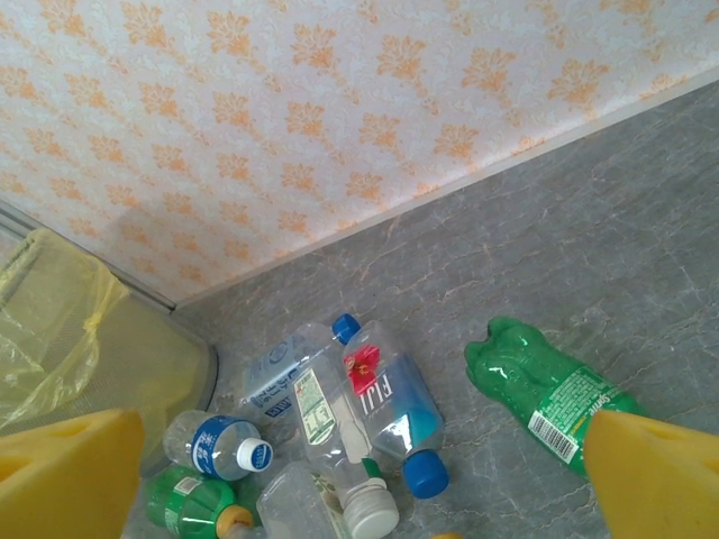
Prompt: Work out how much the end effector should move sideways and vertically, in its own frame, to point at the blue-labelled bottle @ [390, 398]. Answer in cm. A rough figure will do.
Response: 2cm to the right; 18cm down

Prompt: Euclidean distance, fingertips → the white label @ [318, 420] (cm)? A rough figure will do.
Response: around 31cm

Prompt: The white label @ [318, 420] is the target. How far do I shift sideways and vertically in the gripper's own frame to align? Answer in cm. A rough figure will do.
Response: 4cm to the left; 22cm down

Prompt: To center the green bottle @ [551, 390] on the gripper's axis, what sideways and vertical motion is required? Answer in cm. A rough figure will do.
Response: 12cm to the right; 12cm down

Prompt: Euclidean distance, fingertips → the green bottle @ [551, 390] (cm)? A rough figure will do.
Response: around 22cm

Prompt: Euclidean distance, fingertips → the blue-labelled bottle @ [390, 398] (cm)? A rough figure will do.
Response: around 27cm

